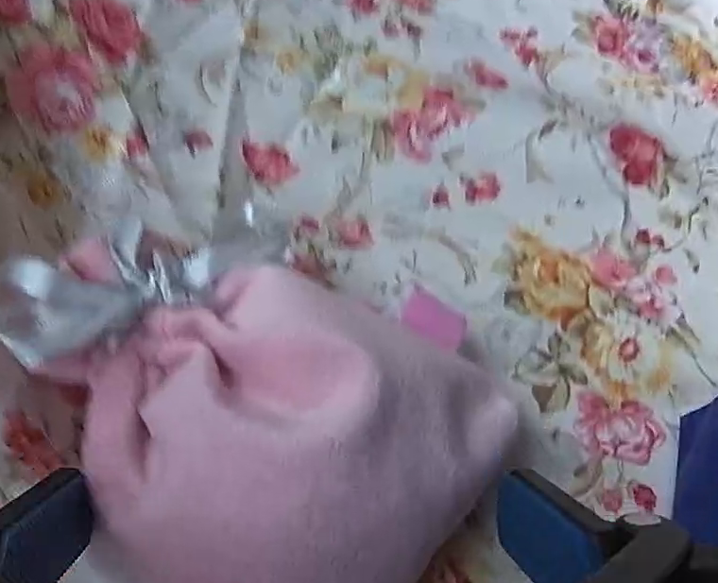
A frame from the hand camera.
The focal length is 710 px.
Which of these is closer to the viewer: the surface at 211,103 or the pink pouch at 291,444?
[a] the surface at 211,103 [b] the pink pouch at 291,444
[b] the pink pouch at 291,444

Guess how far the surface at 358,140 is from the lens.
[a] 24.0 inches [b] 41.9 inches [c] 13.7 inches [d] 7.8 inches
[d] 7.8 inches

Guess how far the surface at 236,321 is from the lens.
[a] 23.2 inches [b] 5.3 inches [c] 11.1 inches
[b] 5.3 inches

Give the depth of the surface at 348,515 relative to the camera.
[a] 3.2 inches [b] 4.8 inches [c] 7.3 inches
[b] 4.8 inches

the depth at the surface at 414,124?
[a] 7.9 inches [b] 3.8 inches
[a] 7.9 inches

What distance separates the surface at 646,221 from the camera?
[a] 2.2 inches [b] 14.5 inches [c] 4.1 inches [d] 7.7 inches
[d] 7.7 inches

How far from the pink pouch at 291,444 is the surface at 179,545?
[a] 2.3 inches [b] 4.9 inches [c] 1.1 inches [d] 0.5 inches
[c] 1.1 inches

